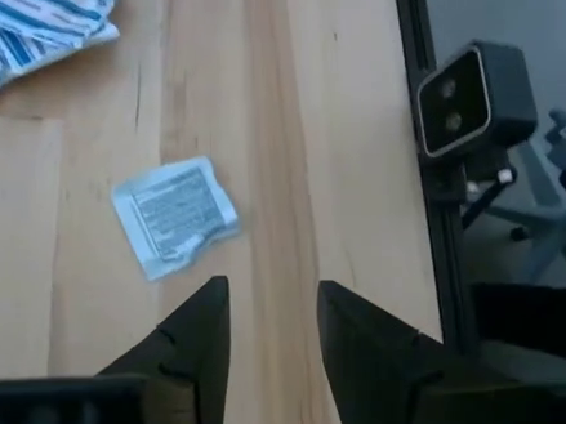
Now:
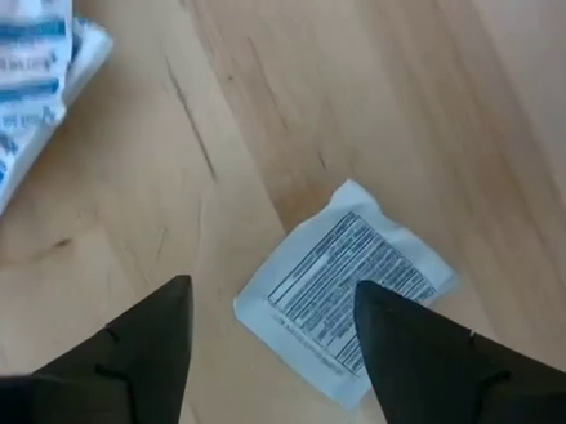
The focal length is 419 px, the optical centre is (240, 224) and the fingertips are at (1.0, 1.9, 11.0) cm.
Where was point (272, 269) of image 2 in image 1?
[143, 181]
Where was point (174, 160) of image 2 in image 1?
[119, 107]
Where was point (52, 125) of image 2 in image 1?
[71, 50]
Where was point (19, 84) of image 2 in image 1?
[64, 28]
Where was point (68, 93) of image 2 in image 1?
[86, 41]
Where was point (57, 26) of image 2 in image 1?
[96, 16]
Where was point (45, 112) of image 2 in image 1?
[71, 44]
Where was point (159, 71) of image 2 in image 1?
[133, 65]
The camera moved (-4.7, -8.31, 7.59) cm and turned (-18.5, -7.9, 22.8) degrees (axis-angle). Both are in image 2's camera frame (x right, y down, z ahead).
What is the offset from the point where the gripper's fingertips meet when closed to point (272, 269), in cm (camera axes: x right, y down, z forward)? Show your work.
In image 1: (143, 181)
Lens distortion: small
Corrected for the turn = (143, 181) rotated by (18.5, 7.9, -22.8) degrees = (159, 74)
Parallax in y = 74 - 269 = -195 px
Pixels from centre = 74 - 224 = -150 px
Depth = (focal length × move down - pixels from centre × move ahead) / parallax = (419 × (-8.31) - (-150) × 7.59) / (-195) = (-3481.89 - (-1138.5)) / (-195) = -2343.39 / (-195) = 12.0 cm
Right of the camera = (x - centre x) × depth / focal length = (272 - 240) × 12.0 / 419 = 0.9 cm
Down from the camera = (y - centre y) × depth / focal length = (269 - 224) × 12.0 / 419 = 1.3 cm
Offset = (right, down, depth) - fingertips = (0.9, 1.3, 12.0) - (1.0, 1.9, 11.0) = (-0.1, -0.6, 1.0) cm
Between the fingers? maybe
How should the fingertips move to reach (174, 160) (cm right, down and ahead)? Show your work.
In image 1: (119, 107)
Lens distortion: small
Corrected for the turn = (119, 107) rotated by (18.5, 7.9, -22.8) degrees = (100, 7)
Parallax in y = 7 - 160 = -153 px
Pixels from centre = 7 - 224 = -217 px
Depth = (focal length × move down - pixels from centre × move ahead) / parallax = (419 × (-8.31) - (-217) × 7.59) / (-153) = (-3481.89 - (-1647.03)) / (-153) = -1834.86 / (-153) = 12.0 cm
Right of the camera = (x - centre x) × depth / focal length = (174 - 240) × 12.0 / 419 = -1.9 cm
Down from the camera = (y - centre y) × depth / focal length = (160 - 224) × 12.0 / 419 = -1.8 cm
Offset = (right, down, depth) - fingertips = (-1.9, -1.8, 12.0) - (1.0, 1.9, 11.0) = (-2.9, -3.7, 1.0) cm
Between the fingers? no
